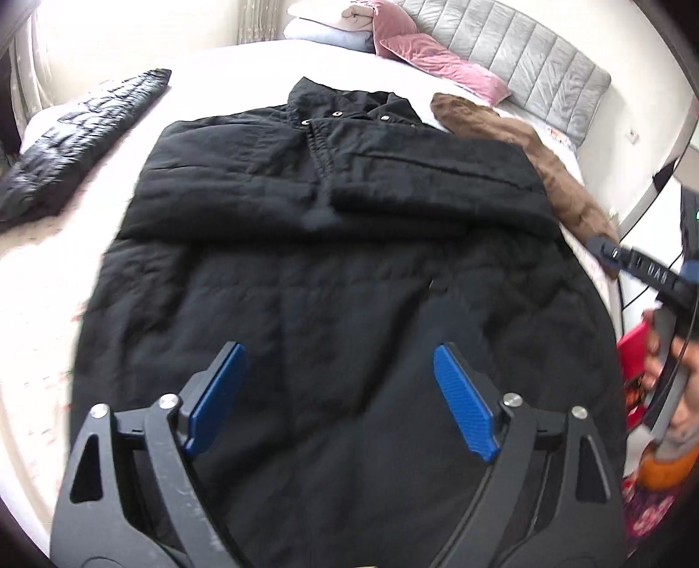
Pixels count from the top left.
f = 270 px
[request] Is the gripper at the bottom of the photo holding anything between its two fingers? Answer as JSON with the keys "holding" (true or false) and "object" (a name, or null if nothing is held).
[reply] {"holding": false, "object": null}
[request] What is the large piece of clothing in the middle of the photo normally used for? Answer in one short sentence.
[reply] It is worn over other clothes to keep a person warm.
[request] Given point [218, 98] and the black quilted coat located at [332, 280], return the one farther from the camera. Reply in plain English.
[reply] Between point [218, 98] and the black quilted coat located at [332, 280], the one lying at greater depth is point [218, 98].
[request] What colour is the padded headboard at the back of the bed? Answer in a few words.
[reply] Light grey
